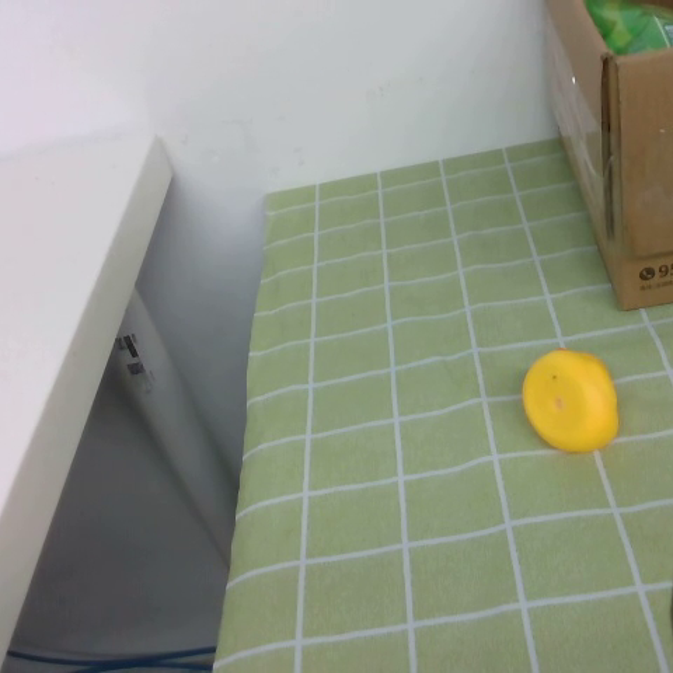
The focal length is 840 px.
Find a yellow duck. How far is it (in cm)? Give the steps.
Location: (571, 401)
Edge pixels: (570, 351), (570, 452)
Span in pixels = 452 - 351 = 101 px
Real span ≈ 5.0 cm
Distance = focal length * real span / span in pixels = 840 * 5.0 / 101 = 41.6 cm
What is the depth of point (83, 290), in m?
0.518
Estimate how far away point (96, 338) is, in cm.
50.6
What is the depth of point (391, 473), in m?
0.442
